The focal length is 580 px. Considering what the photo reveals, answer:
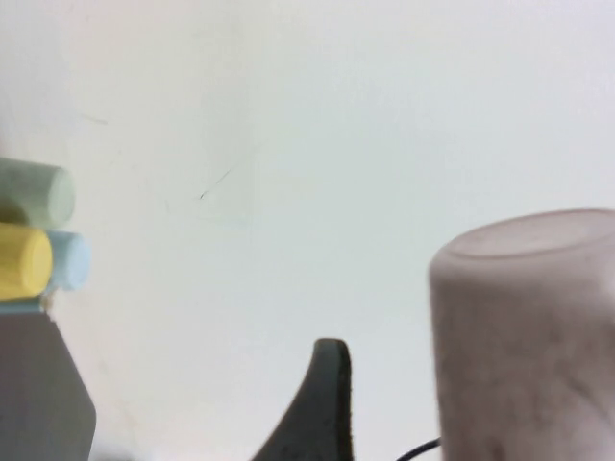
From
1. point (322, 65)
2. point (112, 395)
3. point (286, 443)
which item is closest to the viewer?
point (286, 443)

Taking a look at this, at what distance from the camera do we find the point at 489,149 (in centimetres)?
54.6

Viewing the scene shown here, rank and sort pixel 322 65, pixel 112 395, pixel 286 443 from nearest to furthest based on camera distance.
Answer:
pixel 286 443 < pixel 322 65 < pixel 112 395

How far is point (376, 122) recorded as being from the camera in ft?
1.812

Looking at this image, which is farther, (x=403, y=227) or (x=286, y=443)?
(x=403, y=227)

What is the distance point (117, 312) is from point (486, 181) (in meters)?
0.439

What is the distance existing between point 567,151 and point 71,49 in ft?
1.573

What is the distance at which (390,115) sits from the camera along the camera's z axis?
0.547 metres

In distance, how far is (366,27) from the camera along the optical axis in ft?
1.700

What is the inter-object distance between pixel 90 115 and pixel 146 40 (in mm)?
101

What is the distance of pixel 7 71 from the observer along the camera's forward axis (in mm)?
594

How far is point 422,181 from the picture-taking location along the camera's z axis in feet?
1.865

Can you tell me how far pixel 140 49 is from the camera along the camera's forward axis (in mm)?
562

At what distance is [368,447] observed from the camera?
712 mm

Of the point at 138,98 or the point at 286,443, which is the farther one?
the point at 138,98

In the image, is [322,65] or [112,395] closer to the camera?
[322,65]

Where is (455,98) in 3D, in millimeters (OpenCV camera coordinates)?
(132, -125, 531)

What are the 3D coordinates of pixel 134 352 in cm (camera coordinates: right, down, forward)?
(-21.3, 14.2, 71.1)

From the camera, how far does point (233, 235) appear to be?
2.052 feet

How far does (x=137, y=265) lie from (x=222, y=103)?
0.704ft

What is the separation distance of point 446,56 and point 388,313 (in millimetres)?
271

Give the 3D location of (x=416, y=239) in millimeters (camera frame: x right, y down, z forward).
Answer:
(108, 3, 594)

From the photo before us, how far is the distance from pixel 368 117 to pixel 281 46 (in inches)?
4.07
